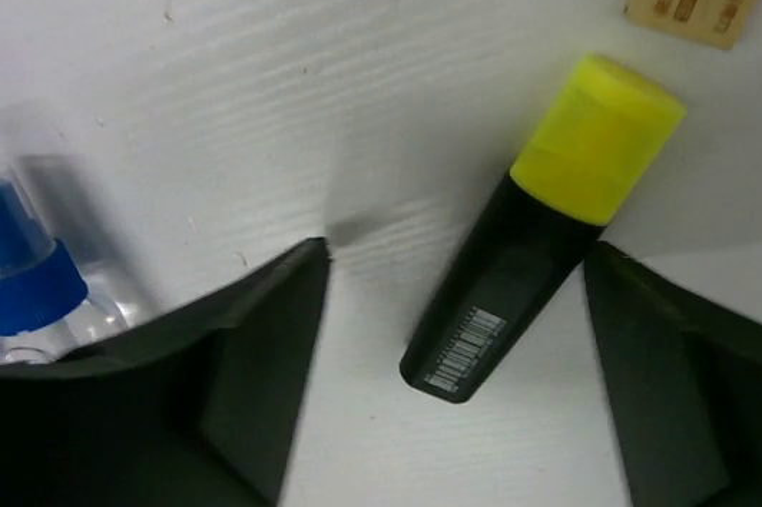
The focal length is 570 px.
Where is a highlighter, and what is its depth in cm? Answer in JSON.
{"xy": [609, 122], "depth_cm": 11.9}
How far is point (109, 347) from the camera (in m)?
0.079
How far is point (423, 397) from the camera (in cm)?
17.6
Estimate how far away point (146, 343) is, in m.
0.080
